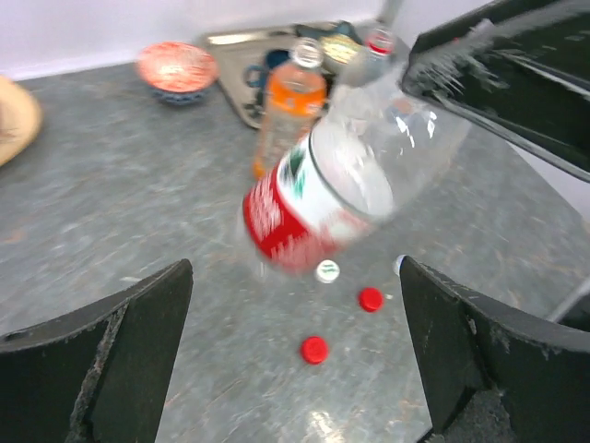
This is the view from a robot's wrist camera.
Does the red cap @ (314, 348) lie left or right of the jaws? right
Determine the left-right offset of the orange bottle from the fingertips. Measure in inches. left 0.1
If we only count the gripper's forward direction, how far is the red cap @ (314, 348) from the fingertips? Measure in inches. Leave out the unit. 3.0
Current distance from fingertips to the red label @ (291, 246)? Measure in inches. Leave out the unit. 1.9
